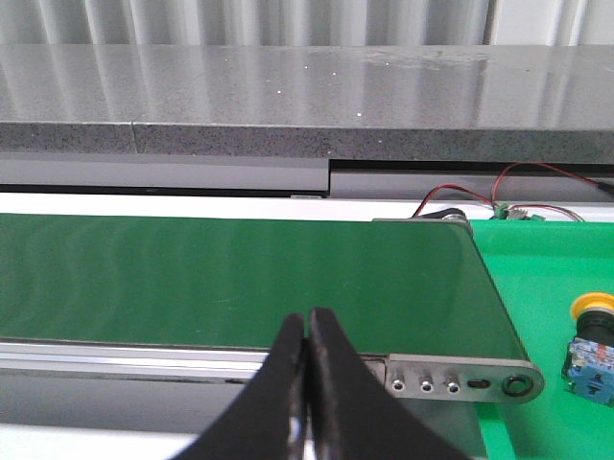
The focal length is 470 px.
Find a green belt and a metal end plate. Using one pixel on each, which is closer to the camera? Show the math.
Green belt: at (240, 278), depth ≈ 31.9 cm
Metal end plate: at (460, 379), depth ≈ 25.2 cm
Compare the depths: 25.2 < 31.9
Closer to the camera: metal end plate
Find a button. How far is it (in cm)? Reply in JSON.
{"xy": [591, 347], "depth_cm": 31.1}
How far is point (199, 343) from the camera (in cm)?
26.7
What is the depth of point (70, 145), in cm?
55.5
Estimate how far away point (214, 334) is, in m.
0.272
